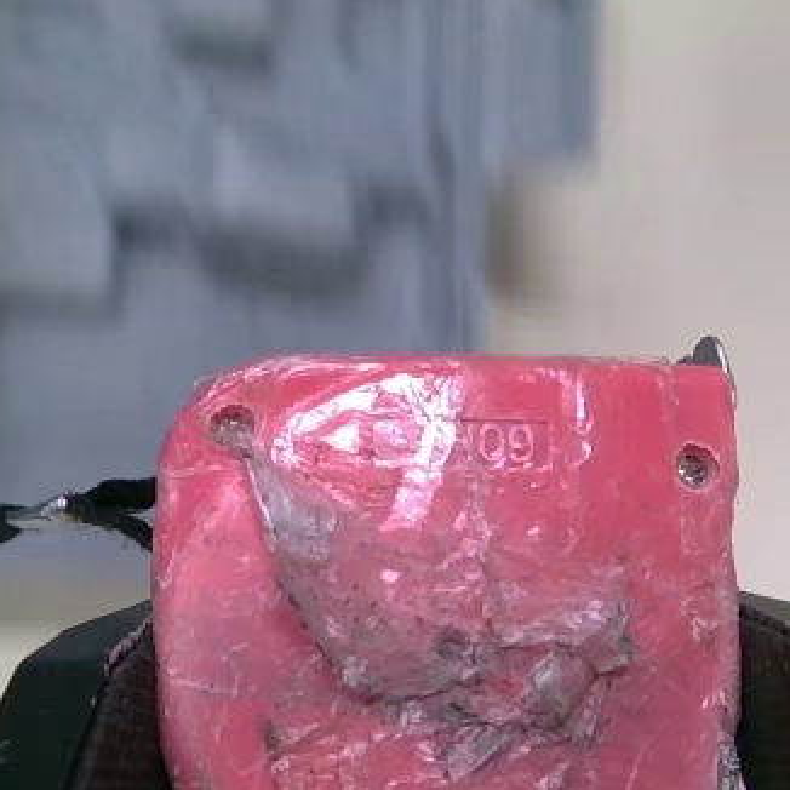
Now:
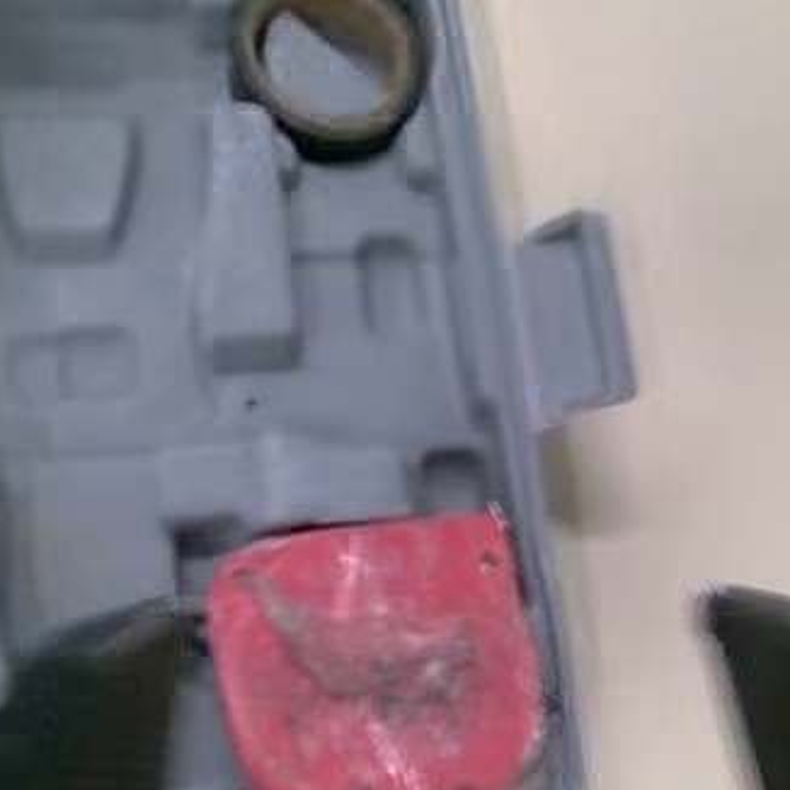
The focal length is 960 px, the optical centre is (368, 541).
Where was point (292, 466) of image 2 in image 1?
[245, 172]
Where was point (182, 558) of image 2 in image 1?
[123, 248]
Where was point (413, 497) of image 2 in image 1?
[360, 237]
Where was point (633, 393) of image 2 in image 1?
[592, 162]
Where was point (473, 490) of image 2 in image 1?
[417, 236]
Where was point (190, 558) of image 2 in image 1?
[130, 249]
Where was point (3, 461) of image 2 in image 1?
out of view
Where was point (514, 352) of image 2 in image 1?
[483, 101]
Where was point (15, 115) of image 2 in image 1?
out of view
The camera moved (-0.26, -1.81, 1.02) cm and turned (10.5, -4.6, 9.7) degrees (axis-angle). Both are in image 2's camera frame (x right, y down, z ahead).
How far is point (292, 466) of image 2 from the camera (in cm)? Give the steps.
Same point in image 1: (245, 172)
Lens distortion: small
With the camera's turn undone = (245, 172) rotated by (-10.5, 4.6, -9.7) degrees = (284, 382)
Parallax in y = 382 − 466 = -84 px
Pixels from centre = 382 − 541 = -159 px
Depth = (focal length × move down − pixels from centre × move ahead) ÷ parallax = (960 × (-1.81) − (-159) × 1.02) ÷ (-84) = (-1737.6 − (-162.18)) ÷ (-84) = -1575.42 ÷ (-84) = 18.8 cm
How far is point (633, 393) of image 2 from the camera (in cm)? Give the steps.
Same point in image 1: (592, 162)
Lens distortion: small
With the camera's turn undone = (592, 162) rotated by (-10.5, 4.6, -9.7) degrees = (609, 311)
Parallax in y = 311 − 393 = -82 px
Pixels from centre = 311 − 541 = -230 px
Depth = (focal length × move down − pixels from centre × move ahead) ÷ parallax = (960 × (-1.81) − (-230) × 1.02) ÷ (-82) = (-1737.6 − (-234.6)) ÷ (-82) = -1503 ÷ (-82) = 18.3 cm
